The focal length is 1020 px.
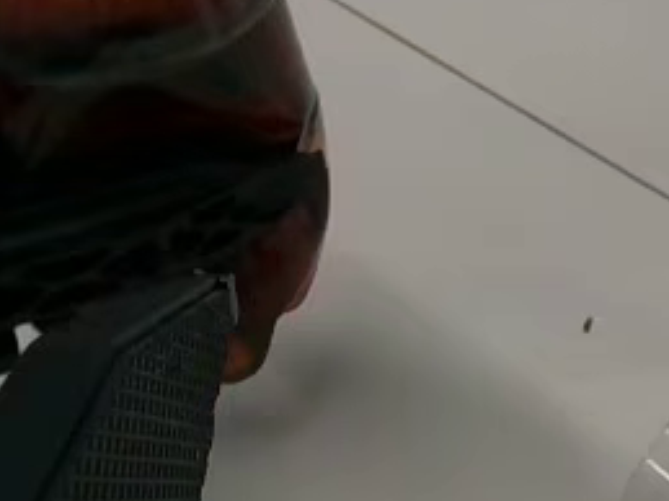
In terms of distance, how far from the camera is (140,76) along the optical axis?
0.605 ft

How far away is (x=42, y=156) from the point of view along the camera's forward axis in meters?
0.190

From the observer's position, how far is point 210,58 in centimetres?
18.9

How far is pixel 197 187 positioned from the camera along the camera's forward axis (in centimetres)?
19.4

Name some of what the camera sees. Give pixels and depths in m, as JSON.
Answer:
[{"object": "dark brown drink", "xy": [120, 78], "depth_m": 0.184}]

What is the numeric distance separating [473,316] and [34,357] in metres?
0.226

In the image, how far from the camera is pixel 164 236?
0.635 ft

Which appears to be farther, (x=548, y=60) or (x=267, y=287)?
(x=548, y=60)

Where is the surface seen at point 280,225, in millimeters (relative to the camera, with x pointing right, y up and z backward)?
(-10, 5, -209)

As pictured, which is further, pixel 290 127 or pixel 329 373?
pixel 329 373

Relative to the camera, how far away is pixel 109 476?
74mm

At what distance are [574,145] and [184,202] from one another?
7.96 inches

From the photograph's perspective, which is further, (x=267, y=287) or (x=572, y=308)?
(x=572, y=308)

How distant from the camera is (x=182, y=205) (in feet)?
0.632

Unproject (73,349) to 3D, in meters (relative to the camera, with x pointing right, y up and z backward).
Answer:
(-0.019, -0.007, -0.081)

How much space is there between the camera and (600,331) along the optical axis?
28.6 centimetres
